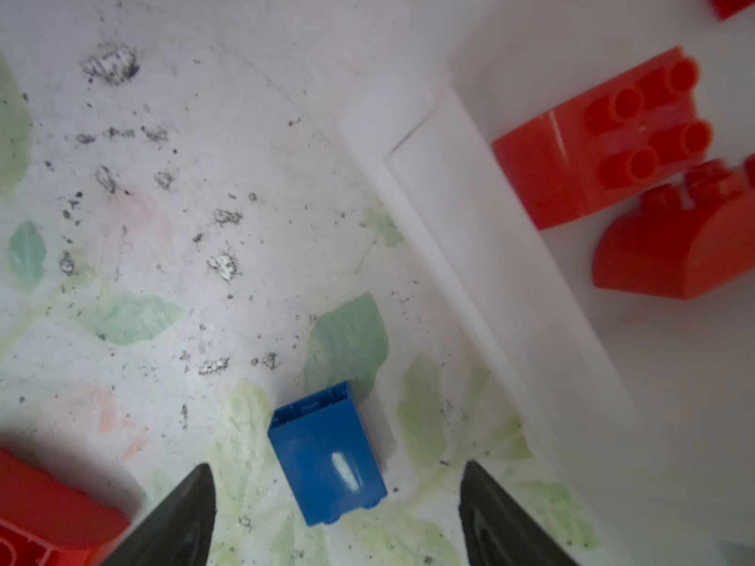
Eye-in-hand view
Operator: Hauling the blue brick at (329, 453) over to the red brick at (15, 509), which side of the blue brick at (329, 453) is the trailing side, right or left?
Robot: right
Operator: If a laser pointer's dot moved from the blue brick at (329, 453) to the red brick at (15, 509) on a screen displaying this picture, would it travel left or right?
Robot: left
